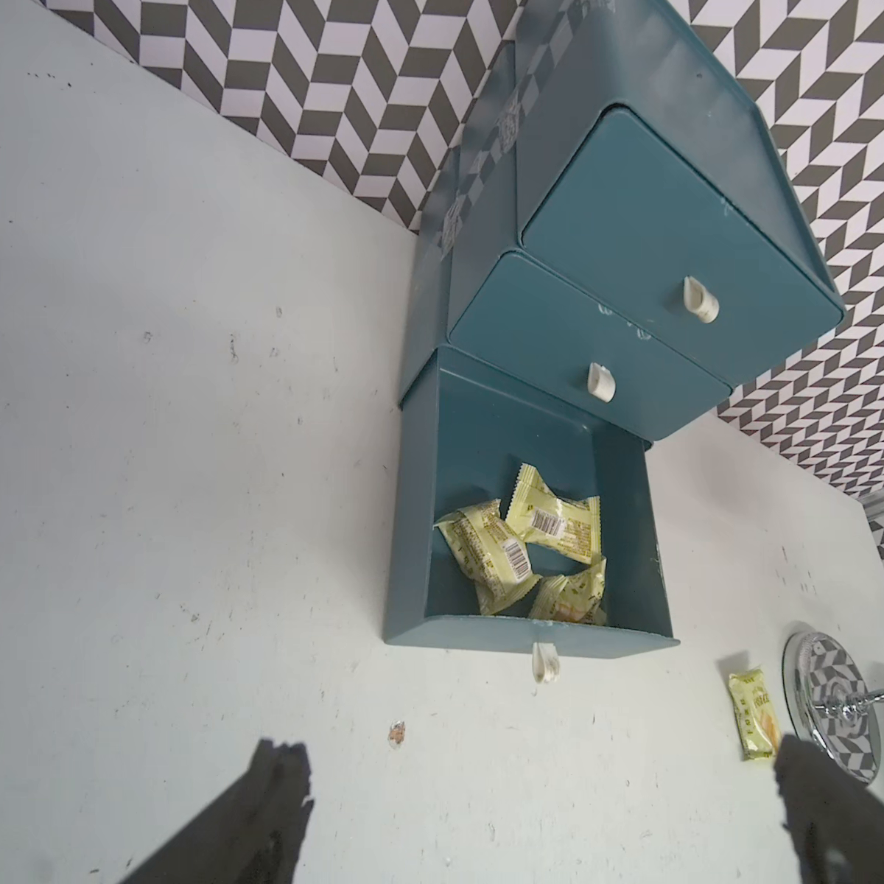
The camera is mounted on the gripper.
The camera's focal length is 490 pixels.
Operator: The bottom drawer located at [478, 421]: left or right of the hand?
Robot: Left
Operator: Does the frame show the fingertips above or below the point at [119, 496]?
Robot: Below
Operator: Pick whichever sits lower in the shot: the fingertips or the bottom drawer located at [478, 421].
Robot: The fingertips
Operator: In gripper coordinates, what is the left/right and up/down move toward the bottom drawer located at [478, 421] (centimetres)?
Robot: Left by 2.5 centimetres / down by 6.5 centimetres
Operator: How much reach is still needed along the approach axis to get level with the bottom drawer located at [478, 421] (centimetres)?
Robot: 31.7 centimetres
